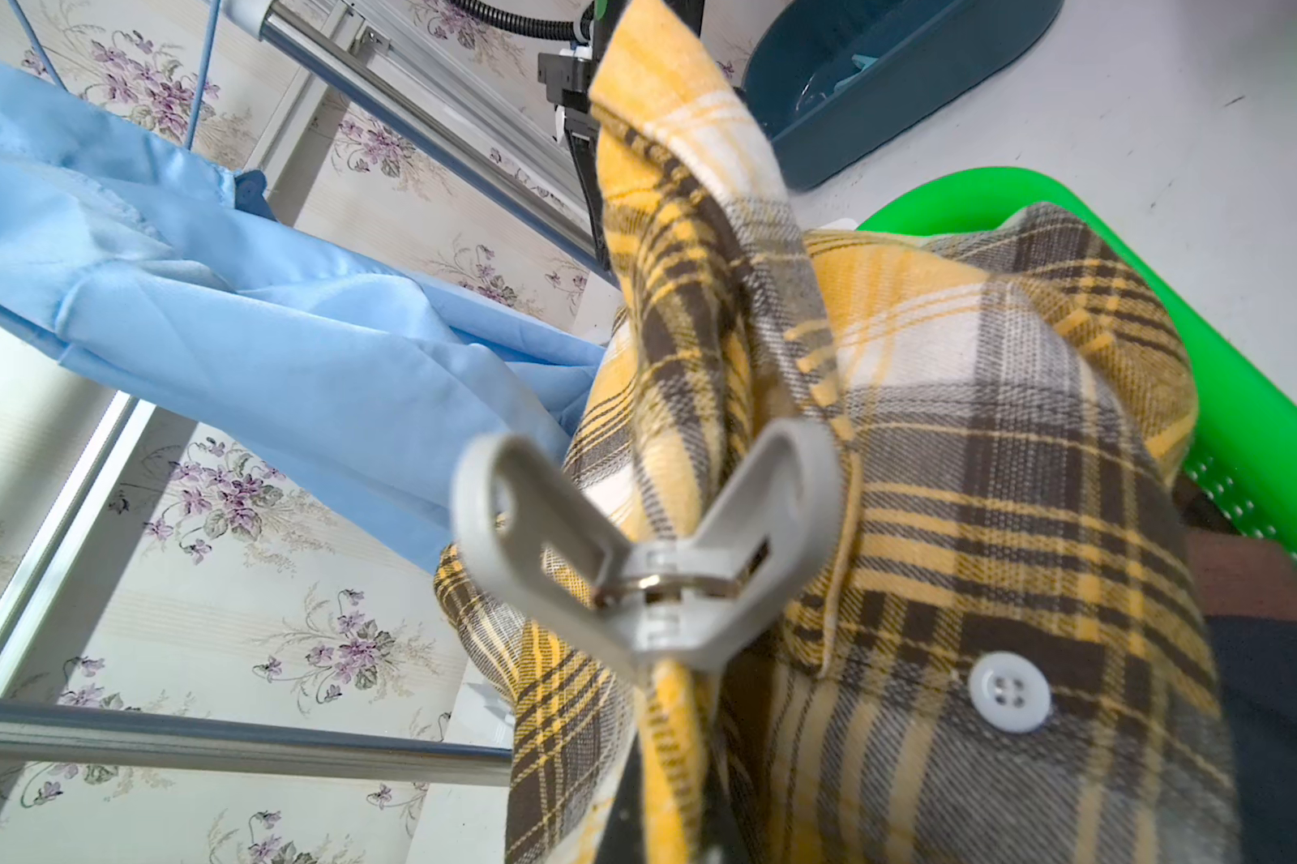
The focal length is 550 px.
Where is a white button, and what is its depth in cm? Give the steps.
Pixel: (1009, 689)
Edge pixels: (984, 717), (1035, 666)
Span in pixels = sqrt((1035 - 984)**2 + (717 - 666)**2) = 72 px
Physical span ~ 1.3 cm
Depth = focal length * physical span / span in pixels = 550 * 1.3 / 72 = 9.9 cm
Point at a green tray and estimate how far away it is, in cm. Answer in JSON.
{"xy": [1279, 476], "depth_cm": 13.3}
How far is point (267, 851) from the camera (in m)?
0.549
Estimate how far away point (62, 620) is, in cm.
48.7
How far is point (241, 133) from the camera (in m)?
0.609
